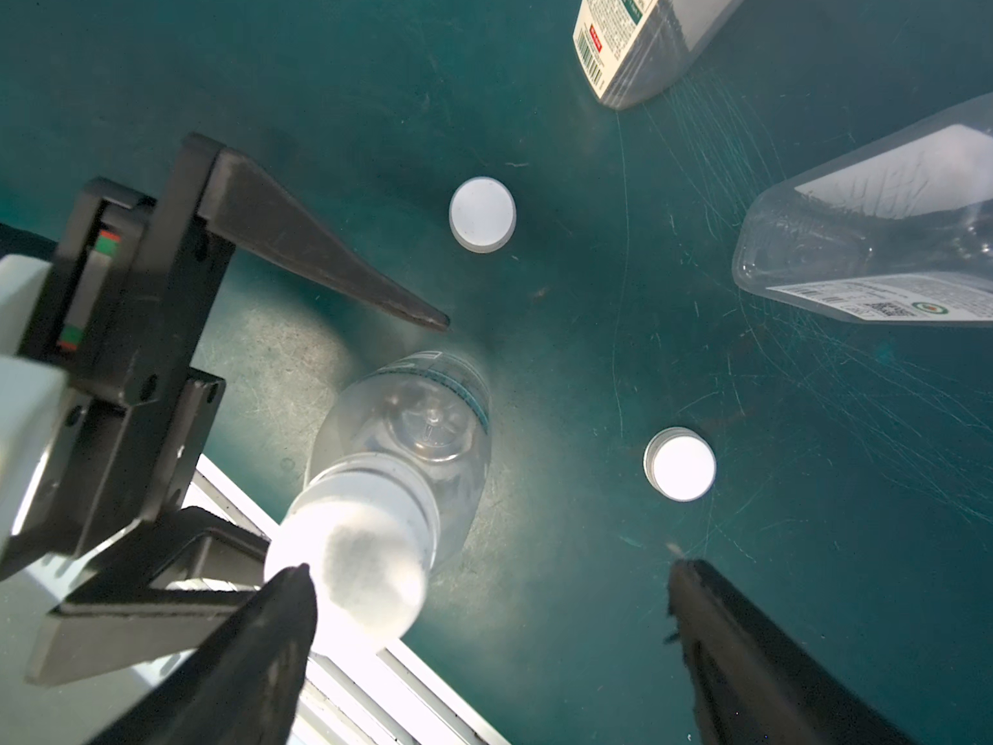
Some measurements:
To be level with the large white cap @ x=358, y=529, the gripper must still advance 0.4 inches.
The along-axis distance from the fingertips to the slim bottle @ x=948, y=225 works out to 3.5 inches.
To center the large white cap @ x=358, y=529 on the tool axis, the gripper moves 1.2 inches left and 0.2 inches up.
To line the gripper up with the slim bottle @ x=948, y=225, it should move 6.2 inches right and 2.2 inches up.
